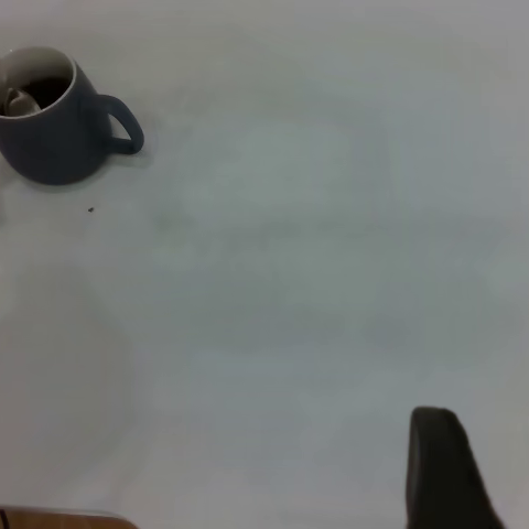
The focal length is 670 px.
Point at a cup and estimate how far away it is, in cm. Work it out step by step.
Position in the image: (47, 126)
Edge pixels: (24, 49), (88, 175)
Size in the image = sqrt((88 - 24)**2 + (175 - 49)**2) = 141 px
Actual size ~ 11.7 cm
Distance = focal length * actual size / size in the image = 670 * 11.7 / 141 = 55.6 cm
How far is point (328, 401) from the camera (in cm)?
48.8
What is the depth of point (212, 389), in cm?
49.6
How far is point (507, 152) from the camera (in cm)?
60.1
